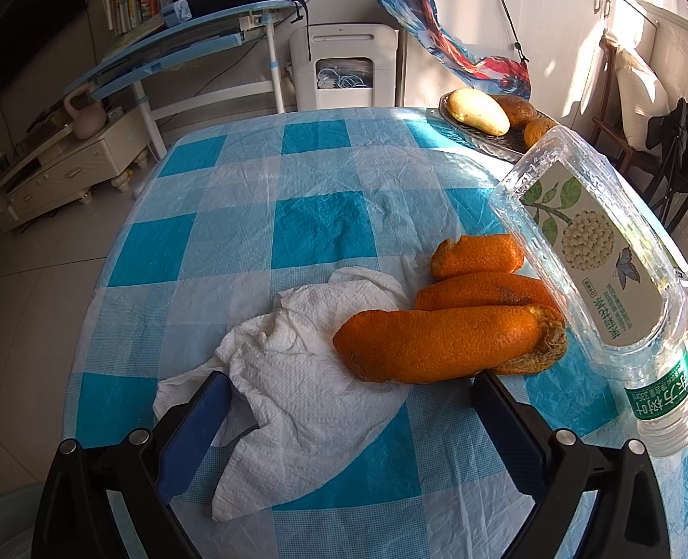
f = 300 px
Please determine how far apart pixel (500, 327) and the crumpled white paper towel located at (299, 388) are. Use a full sentence.
=> The 3D distance between pixel (500, 327) and the crumpled white paper towel located at (299, 388) comes to 3.0 in.
Please determine how far apart the dish located at (478, 136) and pixel (558, 103) are. Use a full sentence.
=> The 3D distance between the dish located at (478, 136) and pixel (558, 103) comes to 44.8 in.
Please determine how far apart pixel (402, 259) and pixel (438, 498) are. Use a full sentence.
=> The 3D distance between pixel (402, 259) and pixel (438, 498) comes to 4.3 in.
Please determine how far apart pixel (199, 415) and pixel (265, 64) are. Use a full sentence.
=> The 3D distance between pixel (199, 415) and pixel (265, 64) comes to 49.9 in.
Need depth of pixel (265, 64) from the camera. Use a full sentence.
=> The z-distance from the camera to pixel (265, 64) is 36.6 in.
Given the dish located at (478, 136) and the crumpled white paper towel located at (299, 388), return the one closer to the camera. Use a full sentence.
=> In the depth comparison of the dish located at (478, 136) and the crumpled white paper towel located at (299, 388), the closer one is the crumpled white paper towel.
What is the depth value of pixel (558, 103)? Use a full sentence.
=> The range from the camera to pixel (558, 103) is 32.1 in.
